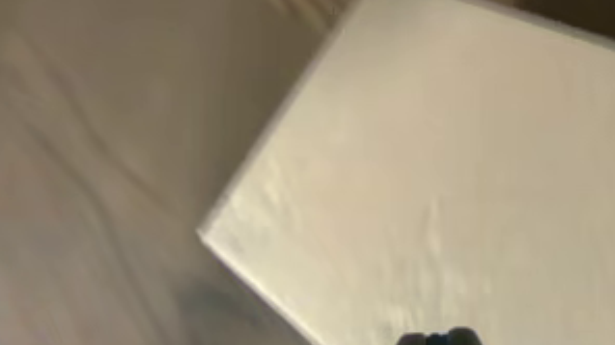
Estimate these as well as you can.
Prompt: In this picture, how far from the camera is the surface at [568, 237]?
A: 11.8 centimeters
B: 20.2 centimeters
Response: B

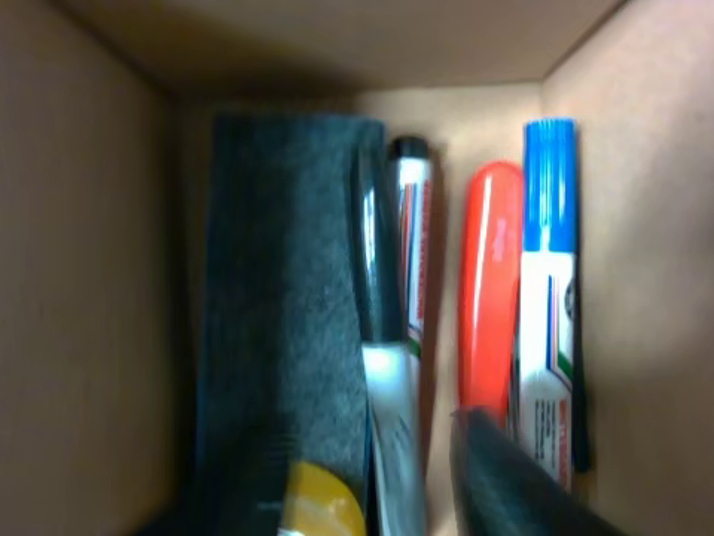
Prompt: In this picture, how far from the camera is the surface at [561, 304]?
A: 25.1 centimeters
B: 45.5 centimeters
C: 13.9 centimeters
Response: C

